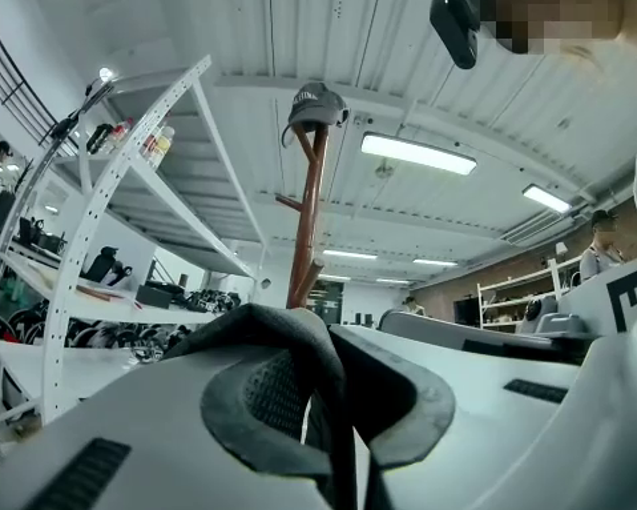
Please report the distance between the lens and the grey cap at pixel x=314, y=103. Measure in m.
That's 0.360 m.
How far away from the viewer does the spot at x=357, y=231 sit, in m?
Maybe 4.077 m.
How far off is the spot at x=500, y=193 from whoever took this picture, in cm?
I'd say 232.6 cm.
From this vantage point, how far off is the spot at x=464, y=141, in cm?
Approximately 148.8 cm.
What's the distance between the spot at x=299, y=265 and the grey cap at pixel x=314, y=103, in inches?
Roughly 13.6 in.
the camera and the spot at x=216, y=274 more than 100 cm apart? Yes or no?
Yes
